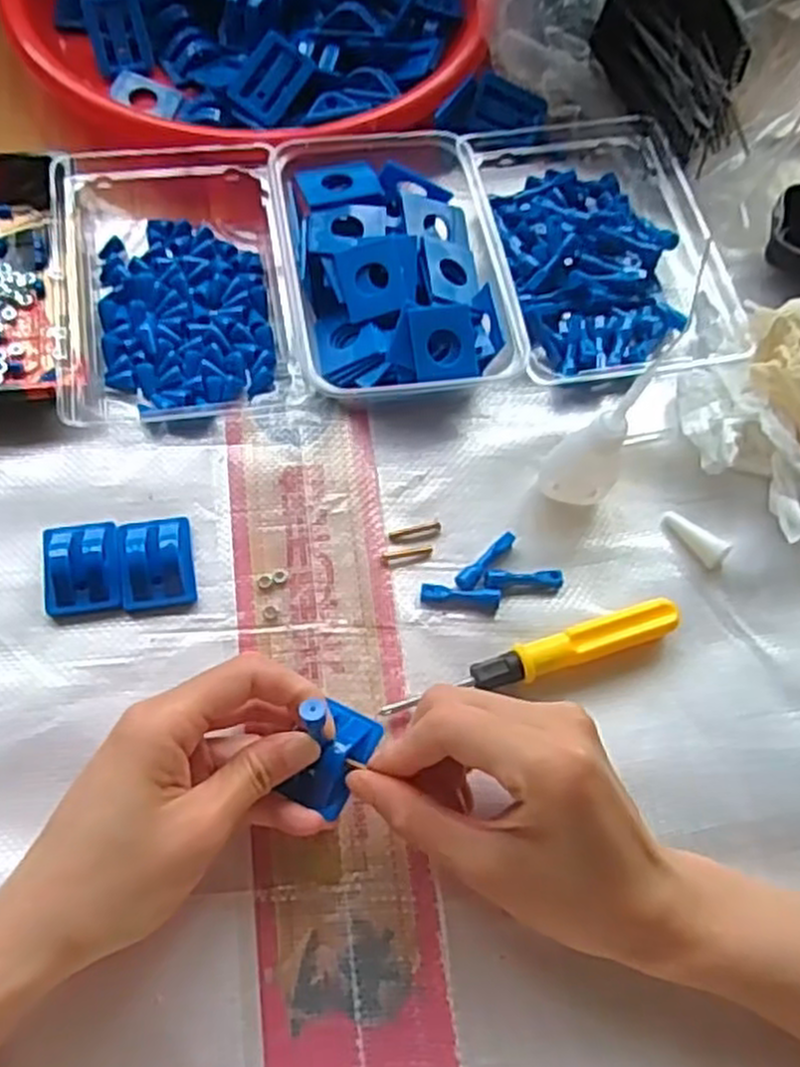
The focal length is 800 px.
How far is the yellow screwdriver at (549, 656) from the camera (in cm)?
36.2
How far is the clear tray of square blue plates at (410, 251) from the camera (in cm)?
42.4
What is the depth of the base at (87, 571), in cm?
37.2
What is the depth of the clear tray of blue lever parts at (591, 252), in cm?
44.5
